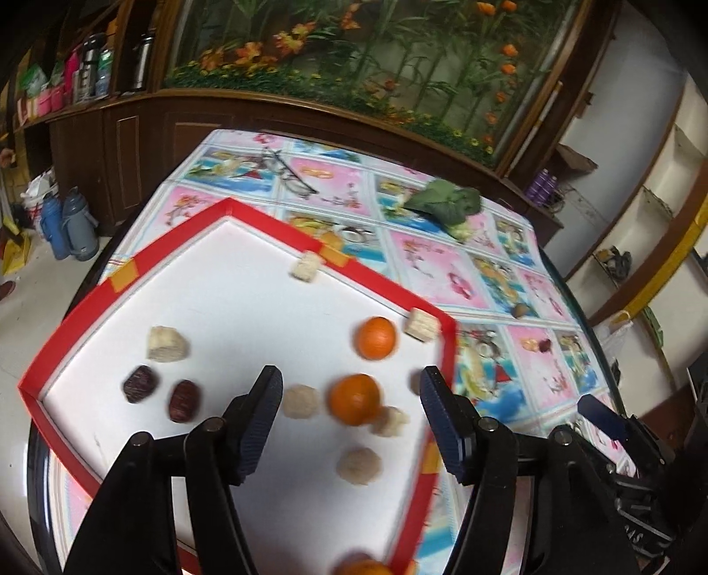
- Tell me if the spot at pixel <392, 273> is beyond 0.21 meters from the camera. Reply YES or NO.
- YES
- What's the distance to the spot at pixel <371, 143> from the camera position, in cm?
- Around 103.2 centimeters.
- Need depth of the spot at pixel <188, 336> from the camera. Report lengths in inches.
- Its depth is about 6.3 inches.
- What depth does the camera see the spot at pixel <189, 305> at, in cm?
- 17.3 centimeters from the camera.
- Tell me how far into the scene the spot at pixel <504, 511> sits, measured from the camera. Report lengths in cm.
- It's 3.9 centimeters away.
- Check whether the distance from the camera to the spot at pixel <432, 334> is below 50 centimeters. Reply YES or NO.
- YES
